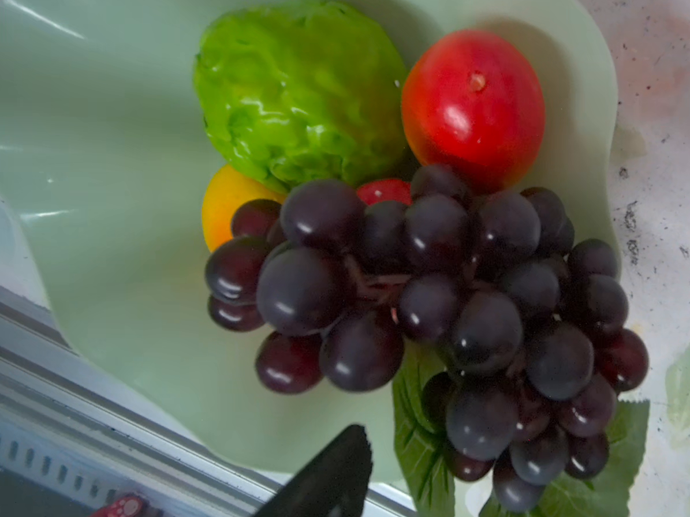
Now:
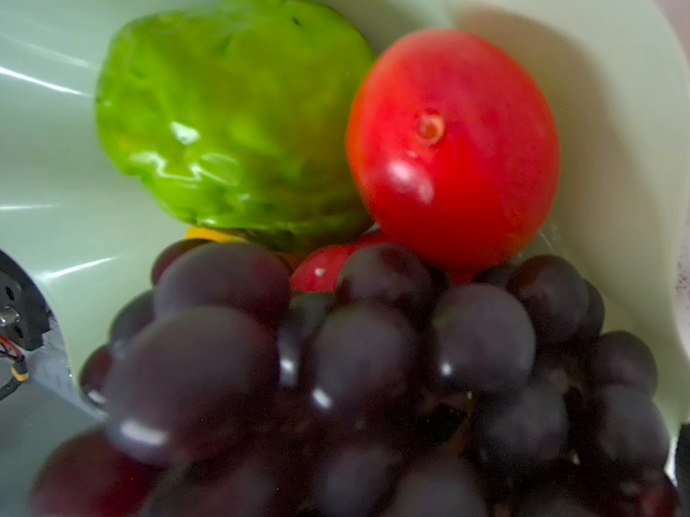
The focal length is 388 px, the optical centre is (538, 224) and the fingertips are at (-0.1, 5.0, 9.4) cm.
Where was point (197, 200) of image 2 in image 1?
[284, 135]
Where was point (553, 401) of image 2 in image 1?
[551, 274]
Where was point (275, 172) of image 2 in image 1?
[343, 111]
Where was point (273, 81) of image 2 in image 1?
[338, 46]
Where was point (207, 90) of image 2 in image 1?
[297, 50]
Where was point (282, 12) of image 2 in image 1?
[330, 6]
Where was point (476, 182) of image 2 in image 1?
[500, 123]
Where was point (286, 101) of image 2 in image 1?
[348, 60]
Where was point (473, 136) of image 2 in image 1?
[500, 92]
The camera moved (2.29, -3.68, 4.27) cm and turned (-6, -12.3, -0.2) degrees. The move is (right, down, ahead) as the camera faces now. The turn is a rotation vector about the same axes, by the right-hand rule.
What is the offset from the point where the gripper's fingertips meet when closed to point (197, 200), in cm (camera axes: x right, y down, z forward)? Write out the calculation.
Same point in image 1: (284, 135)
Lens distortion: small
With the camera's turn undone = (284, 135) rotated by (6, 12.3, 0.2) degrees = (385, 102)
Parallax in x = 385 - 197 = 188 px
Pixels from centre = 385 - 538 = -153 px
Depth = (focal length * move right - pixels from centre * move ahead) / parallax = (388 * 2.29 - (-153) * 4.27) / 188 = (888.52 - (-653.31)) / 188 = 1541.83 / 188 = 8.2 cm
Right of the camera = (x - centre x) * depth / focal length = (197 - 538) * 8.2 / 388 = -7.2 cm
Down from the camera = (y - centre y) * depth / focal length = (200 - 224) * 8.2 / 388 = -0.5 cm
Offset = (right, down, depth) - fingertips = (-7.2, -0.5, 8.2) - (-0.1, 5.0, 9.4) = (-7.1, -5.5, -1.2) cm
Between the fingers? no
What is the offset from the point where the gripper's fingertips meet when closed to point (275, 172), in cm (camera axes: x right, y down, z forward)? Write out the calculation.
Same point in image 1: (343, 111)
Lens distortion: small
With the camera's turn undone = (343, 111) rotated by (6, 12.3, 0.2) degrees = (434, 76)
Parallax in x = 434 - 275 = 159 px
Pixels from centre = 434 - 538 = -104 px
Depth = (focal length * move right - pixels from centre * move ahead) / parallax = (388 * 2.29 - (-104) * 4.27) / 159 = (888.52 - (-444.08)) / 159 = 1332.6 / 159 = 8.4 cm
Right of the camera = (x - centre x) * depth / focal length = (275 - 538) * 8.4 / 388 = -5.7 cm
Down from the camera = (y - centre y) * depth / focal length = (172 - 224) * 8.4 / 388 = -1.1 cm
Offset = (right, down, depth) - fingertips = (-5.7, -1.1, 8.4) - (-0.1, 5.0, 9.4) = (-5.6, -6.1, -1.0) cm
Between the fingers? no
